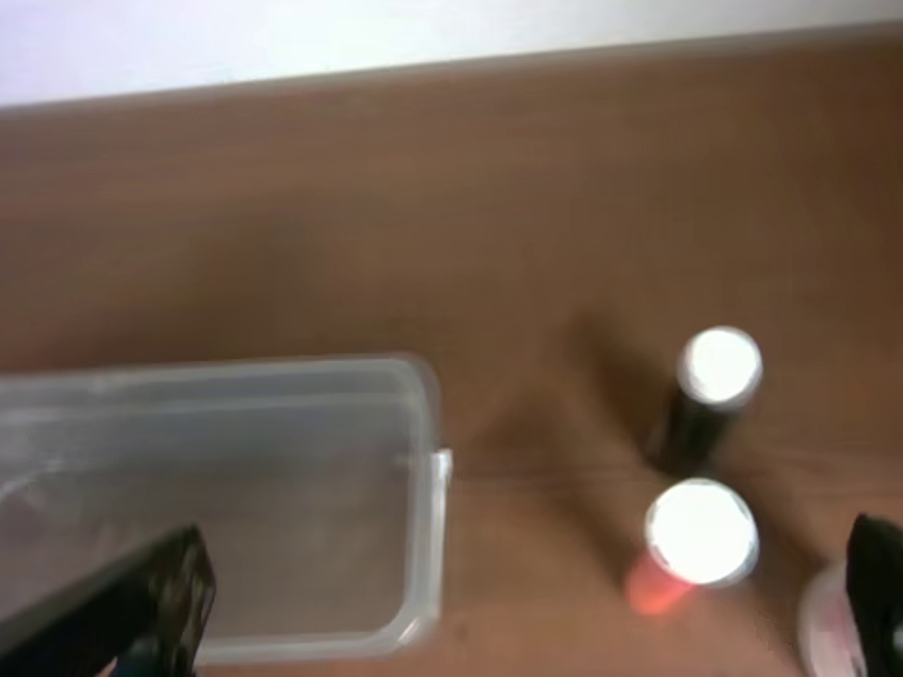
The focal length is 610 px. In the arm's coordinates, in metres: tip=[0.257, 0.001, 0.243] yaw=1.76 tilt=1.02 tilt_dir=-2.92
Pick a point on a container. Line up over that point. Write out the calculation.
Container: pixel (277, 452)
Where the gripper would land: below the picture
Offset right in the picture: about -0.156 m
Offset up in the picture: about 0.127 m
Picture right, in the arm's axes = (cos(yaw), sin(yaw)) = (cos(1.76), sin(1.76)) = (-0.188, 0.982)
Picture up, in the arm's axes = (-sin(yaw), cos(yaw)) = (-0.982, -0.188)
Move = offset right * picture right + offset up * picture up = -0.156 * (-0.188, 0.982) + 0.127 * (-0.982, -0.188) = (-0.095, -0.177) m
Goal = tip + move = (0.257, 0.001) + (-0.095, -0.177) = (0.162, -0.176) m
Distance to move = sqrt((-0.095)^2 + (-0.177)^2) = 0.201 m
Lined up to begin with (within 0.02 m)? 0.201 >= 0.02, so no
